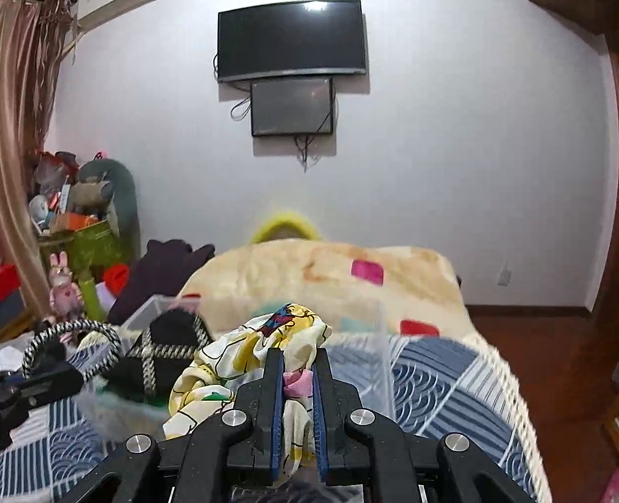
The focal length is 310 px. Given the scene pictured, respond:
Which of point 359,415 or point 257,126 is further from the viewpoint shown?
point 257,126

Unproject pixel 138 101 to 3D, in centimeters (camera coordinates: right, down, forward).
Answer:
(-97.8, -91.8, 144.9)

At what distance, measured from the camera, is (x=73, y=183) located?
4.834 feet

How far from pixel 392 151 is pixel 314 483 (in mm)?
1487

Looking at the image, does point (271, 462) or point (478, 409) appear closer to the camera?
point (271, 462)

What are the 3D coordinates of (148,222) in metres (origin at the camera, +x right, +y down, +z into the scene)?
(-0.964, -0.194, 1.675)

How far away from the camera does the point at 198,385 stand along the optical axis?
12.0 centimetres

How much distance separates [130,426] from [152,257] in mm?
740

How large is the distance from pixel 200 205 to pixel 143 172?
43.0cm

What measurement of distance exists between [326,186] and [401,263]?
2.683 feet

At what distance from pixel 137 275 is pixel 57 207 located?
1.180 meters

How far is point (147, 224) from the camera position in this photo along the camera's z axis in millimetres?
1681

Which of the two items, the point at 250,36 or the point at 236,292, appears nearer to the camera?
the point at 236,292

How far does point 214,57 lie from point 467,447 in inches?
70.10

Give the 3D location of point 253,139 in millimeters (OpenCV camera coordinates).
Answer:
(-278, -580, 1487)

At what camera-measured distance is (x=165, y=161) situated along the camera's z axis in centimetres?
155.5

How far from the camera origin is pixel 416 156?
1429mm

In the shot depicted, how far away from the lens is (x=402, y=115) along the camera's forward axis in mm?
1373

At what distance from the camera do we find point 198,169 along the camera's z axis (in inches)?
61.37

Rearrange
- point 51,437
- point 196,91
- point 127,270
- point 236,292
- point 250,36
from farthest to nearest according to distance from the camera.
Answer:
point 196,91 → point 250,36 → point 127,270 → point 236,292 → point 51,437

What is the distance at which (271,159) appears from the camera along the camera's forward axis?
4.964 feet

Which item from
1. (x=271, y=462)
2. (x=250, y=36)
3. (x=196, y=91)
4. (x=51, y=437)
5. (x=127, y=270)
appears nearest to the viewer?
(x=271, y=462)

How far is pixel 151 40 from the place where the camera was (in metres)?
1.324
